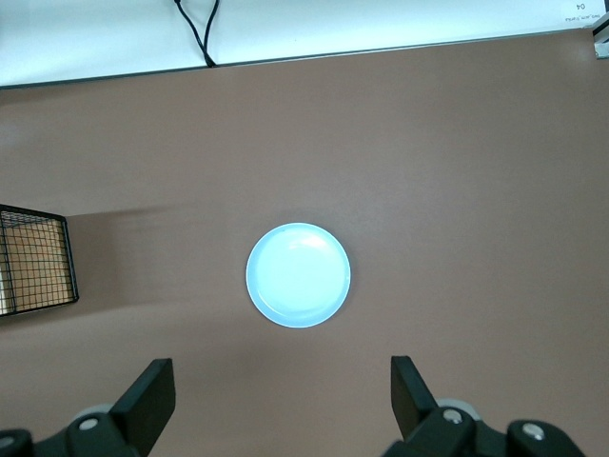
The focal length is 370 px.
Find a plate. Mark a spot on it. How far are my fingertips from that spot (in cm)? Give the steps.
Where the fingertips would meet: pixel (282, 364), depth: about 16.4 cm
Plate: pixel (299, 270), depth: about 66.6 cm
Forward = object depth - fingertip depth = 66.6 - 16.4 = 50.2 cm
Right of the fingertips: about -0.3 cm
Down from the fingertips: about 1.4 cm
Straight-line distance = sqrt(forward^2 + right^2 + down^2) = sqrt(50.2^2 + (-0.3)^2 + 1.4^2) = 50.2 cm
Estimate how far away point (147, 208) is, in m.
0.673
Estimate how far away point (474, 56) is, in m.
0.695
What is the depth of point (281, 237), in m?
0.667
